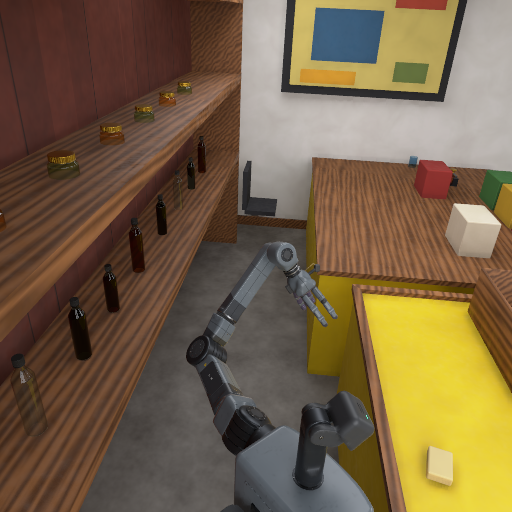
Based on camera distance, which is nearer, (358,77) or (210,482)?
(210,482)

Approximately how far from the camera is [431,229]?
12.304 feet

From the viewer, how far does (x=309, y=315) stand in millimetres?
3839

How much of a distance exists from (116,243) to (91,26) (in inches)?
50.22

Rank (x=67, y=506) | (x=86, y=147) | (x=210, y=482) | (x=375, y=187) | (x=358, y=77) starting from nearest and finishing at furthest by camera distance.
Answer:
(x=67, y=506)
(x=86, y=147)
(x=210, y=482)
(x=375, y=187)
(x=358, y=77)

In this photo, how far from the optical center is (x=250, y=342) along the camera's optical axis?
12.648ft

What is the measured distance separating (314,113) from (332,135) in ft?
1.107

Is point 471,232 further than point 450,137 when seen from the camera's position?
No

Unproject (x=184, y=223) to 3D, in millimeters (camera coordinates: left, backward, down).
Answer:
(515, -3240, -234)

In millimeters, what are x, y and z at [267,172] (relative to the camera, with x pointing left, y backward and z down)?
(-144, -5621, -1044)

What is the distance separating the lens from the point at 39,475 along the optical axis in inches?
58.17

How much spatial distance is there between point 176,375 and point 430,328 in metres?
1.934

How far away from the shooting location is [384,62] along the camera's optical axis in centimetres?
481.0

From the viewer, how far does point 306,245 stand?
5.443m

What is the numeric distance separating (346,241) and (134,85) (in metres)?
1.962

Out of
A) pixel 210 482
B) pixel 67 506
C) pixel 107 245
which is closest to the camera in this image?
pixel 67 506

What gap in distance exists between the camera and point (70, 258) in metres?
1.255

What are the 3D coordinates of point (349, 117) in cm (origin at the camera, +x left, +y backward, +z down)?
(-108.4, -521.4, -160.6)

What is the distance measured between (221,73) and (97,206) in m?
3.477

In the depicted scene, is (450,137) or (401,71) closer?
(401,71)

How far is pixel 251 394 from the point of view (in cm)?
333.5

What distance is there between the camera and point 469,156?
529.4cm

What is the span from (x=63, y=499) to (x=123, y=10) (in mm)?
2865
